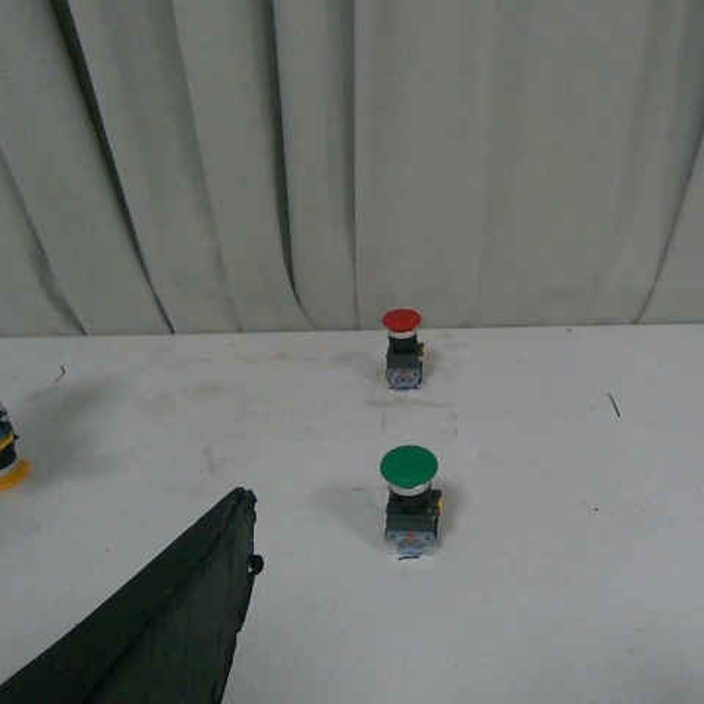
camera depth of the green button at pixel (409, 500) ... 39 centimeters
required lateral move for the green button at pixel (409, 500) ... Left
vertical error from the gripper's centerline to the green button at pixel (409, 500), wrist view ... Down 21 centimeters
